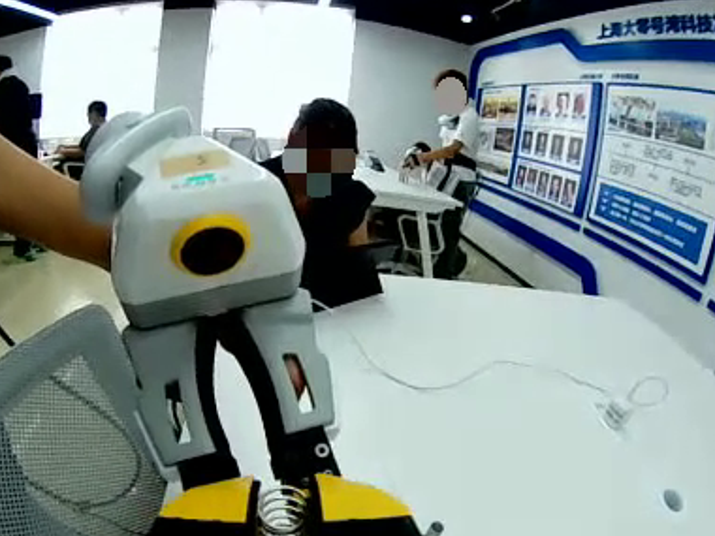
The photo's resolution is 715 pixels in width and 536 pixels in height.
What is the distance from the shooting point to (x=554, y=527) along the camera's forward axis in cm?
30.5

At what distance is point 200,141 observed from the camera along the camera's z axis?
0.465 feet

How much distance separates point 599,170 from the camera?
2485 mm

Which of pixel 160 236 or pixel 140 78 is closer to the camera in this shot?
pixel 160 236

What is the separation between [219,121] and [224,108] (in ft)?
0.562

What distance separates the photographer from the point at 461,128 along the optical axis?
2.684 metres

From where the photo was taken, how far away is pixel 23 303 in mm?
1786

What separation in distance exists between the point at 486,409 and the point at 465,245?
13.490 ft

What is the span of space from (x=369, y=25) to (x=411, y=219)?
307.4 cm

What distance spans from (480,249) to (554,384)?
3.851 meters

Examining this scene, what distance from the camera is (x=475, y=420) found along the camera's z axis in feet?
1.514

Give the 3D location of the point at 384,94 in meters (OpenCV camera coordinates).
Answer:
(0.385, -2.053, 4.427)

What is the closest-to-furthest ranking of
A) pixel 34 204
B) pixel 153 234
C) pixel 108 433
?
pixel 153 234
pixel 34 204
pixel 108 433

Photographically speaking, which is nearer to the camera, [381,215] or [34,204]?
[34,204]

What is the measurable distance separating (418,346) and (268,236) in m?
0.516

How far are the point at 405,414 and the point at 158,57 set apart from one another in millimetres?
4883

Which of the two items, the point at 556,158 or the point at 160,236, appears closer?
the point at 160,236

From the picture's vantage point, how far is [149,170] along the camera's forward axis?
0.405 ft

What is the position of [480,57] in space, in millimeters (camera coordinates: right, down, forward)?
(1581, -2526, 4177)

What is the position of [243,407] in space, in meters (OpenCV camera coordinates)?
(-0.126, 0.158, 0.417)

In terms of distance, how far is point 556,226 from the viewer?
301.5cm

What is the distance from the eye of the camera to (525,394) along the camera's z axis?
20.97 inches

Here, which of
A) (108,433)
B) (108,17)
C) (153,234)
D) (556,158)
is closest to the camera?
(153,234)
